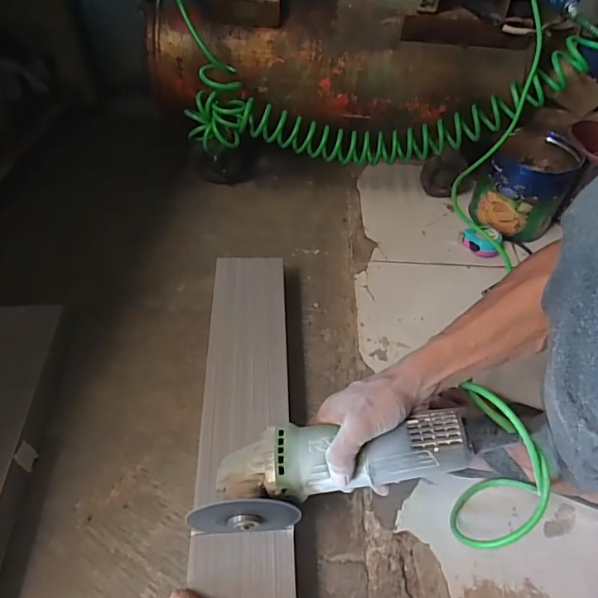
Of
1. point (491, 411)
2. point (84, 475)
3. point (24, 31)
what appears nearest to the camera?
point (491, 411)

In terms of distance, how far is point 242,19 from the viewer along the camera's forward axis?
0.70m

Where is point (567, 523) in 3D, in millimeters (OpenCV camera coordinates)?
(307, 252, 533)

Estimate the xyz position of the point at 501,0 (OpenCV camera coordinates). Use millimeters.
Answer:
(323, -476, 681)

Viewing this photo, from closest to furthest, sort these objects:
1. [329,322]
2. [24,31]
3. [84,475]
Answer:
[84,475]
[329,322]
[24,31]

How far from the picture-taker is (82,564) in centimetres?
51.5

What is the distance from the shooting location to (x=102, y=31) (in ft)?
3.01

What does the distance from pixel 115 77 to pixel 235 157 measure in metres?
0.32

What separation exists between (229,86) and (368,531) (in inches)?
24.22

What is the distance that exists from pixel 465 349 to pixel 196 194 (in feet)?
1.98

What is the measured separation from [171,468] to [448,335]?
354 mm

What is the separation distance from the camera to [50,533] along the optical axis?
1.737 ft

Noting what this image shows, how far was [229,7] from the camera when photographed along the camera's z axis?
0.69 m

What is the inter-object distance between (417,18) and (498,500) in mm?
686

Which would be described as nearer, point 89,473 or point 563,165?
point 89,473

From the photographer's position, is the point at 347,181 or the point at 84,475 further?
the point at 347,181

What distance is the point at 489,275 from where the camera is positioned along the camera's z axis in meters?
0.76

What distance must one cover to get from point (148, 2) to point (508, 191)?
654mm

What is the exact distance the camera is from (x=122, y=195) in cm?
85.1

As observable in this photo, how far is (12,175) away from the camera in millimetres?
771

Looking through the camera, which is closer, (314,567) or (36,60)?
(314,567)

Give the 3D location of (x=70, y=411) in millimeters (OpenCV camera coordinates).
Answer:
(-272, 132, 603)

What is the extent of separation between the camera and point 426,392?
0.45 m
